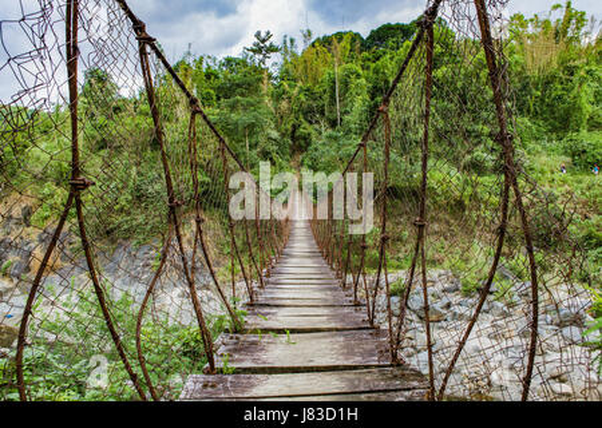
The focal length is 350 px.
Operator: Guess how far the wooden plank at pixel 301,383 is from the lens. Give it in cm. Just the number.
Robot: 141.8
